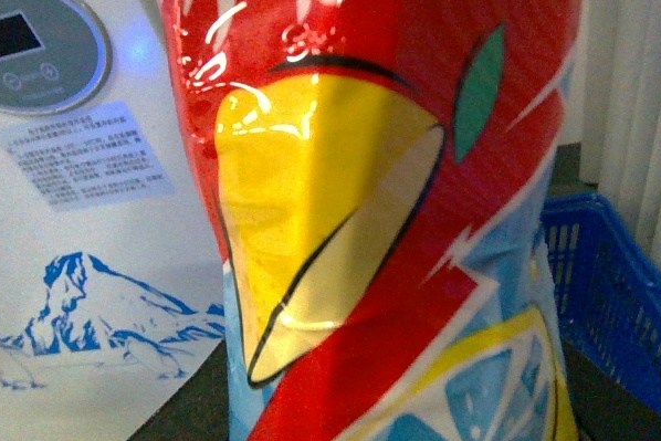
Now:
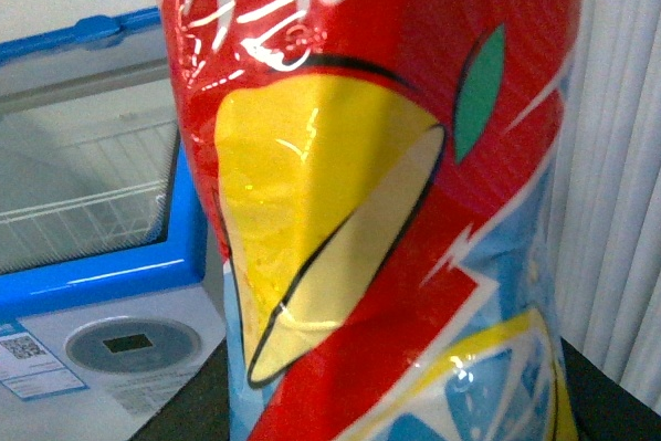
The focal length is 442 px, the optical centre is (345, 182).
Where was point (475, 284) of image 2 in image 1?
moved
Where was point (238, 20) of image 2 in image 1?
moved
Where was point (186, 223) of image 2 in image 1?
hidden
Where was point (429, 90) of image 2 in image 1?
moved
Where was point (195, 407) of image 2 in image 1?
on the gripper
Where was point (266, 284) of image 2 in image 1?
moved
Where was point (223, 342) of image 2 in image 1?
on the gripper
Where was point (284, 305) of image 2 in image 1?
moved
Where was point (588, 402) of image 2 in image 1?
on the gripper
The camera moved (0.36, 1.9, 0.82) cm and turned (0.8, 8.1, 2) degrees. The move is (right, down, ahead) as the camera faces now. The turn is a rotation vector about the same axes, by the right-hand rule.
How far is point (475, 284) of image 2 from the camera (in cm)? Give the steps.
Match in image 1: it moved, so can't triangulate
Depth by eye ≈ 6.3 cm
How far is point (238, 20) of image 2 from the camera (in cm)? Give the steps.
Match in image 1: it moved, so can't triangulate
Depth by eye ≈ 6.0 cm
